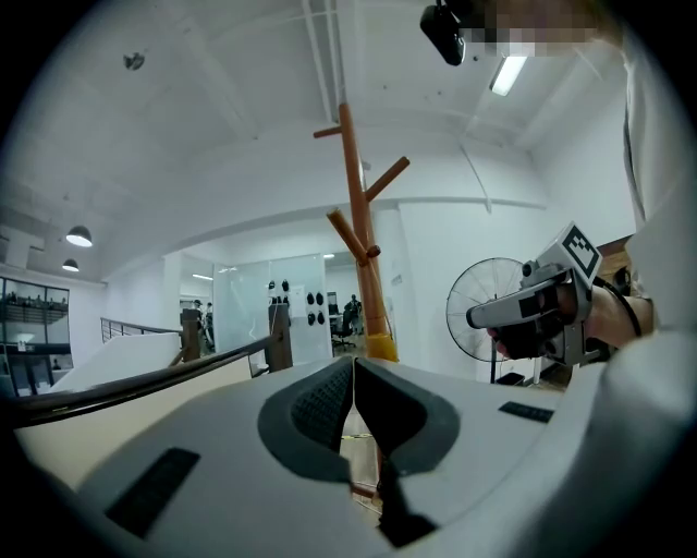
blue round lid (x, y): no blue round lid in this image
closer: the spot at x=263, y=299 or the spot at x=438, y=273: spot at x=438, y=273
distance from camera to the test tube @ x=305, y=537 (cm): no test tube in this image
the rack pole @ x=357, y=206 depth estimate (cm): 26
